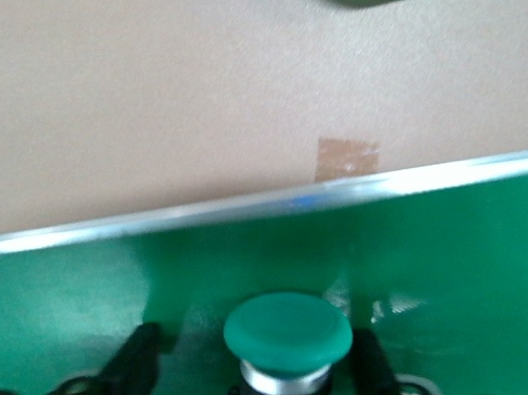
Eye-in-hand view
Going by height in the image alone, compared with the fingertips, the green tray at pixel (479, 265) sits higher.
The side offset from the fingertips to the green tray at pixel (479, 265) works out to 0.074 m to the right.
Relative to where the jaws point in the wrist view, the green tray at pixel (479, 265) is 0.041 m up.
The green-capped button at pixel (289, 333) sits 0.050 m from the gripper's fingertips.
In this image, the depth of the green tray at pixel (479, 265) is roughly 0.132 m.
